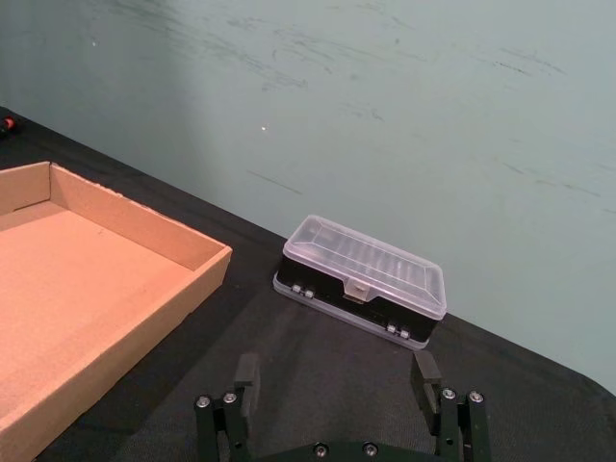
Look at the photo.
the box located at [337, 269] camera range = 333 mm
